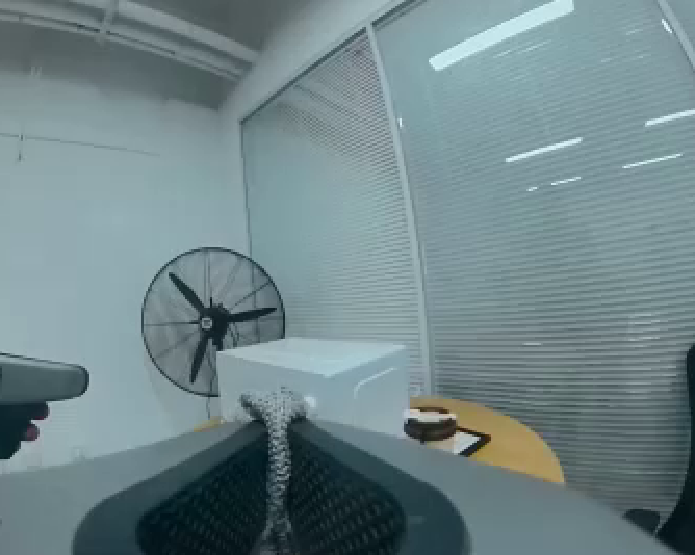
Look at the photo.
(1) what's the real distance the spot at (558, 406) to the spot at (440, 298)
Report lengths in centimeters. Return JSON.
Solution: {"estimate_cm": 54.5}
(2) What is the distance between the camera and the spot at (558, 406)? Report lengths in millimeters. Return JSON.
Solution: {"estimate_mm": 927}
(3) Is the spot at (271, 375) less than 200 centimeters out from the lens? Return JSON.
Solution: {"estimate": true}
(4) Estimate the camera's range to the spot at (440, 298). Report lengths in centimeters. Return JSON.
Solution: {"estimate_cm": 118.6}
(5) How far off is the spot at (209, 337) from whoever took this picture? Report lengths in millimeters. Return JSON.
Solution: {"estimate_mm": 1466}
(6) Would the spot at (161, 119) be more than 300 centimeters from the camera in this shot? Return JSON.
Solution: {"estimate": false}
